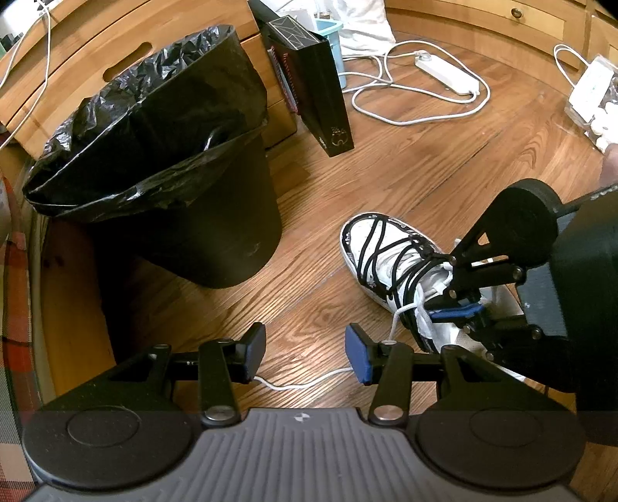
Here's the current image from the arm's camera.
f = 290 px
How do the spot at pixel (x=228, y=95) and the sneaker at (x=382, y=263) compare, which is closer to the camera?
Answer:
The spot at pixel (x=228, y=95) is nearer.
Tell me how far into the scene the spot at pixel (x=432, y=217) sits, measured from the camera. Answer in millimeters.
Answer:
The depth is 388 mm.
Determine the distance from the spot at pixel (x=102, y=90) to the sneaker at (x=382, y=263). Answer in millimeters.
Answer:
It's about 459 mm.
Which is closer: the spot at pixel (x=519, y=161), the spot at pixel (x=102, y=90)?
Answer:
The spot at pixel (x=102, y=90), by the look of it.
From the camera's viewpoint, is the spot at pixel (x=455, y=113) closer in than the spot at pixel (x=318, y=275)? Reply YES or NO.
Answer:
NO
Camera-to-spot at pixel (x=388, y=169) range in millimeters?
Answer:
Close to 457 mm.
So how far is the spot at pixel (x=432, y=217) from the spot at pixel (x=388, y=169) in millimeters?
Answer:
123 mm
Next, the distance between the spot at pixel (x=228, y=95) and the spot at pixel (x=455, y=113). Answer in millimeters.
Answer:
Estimated: 510 mm.
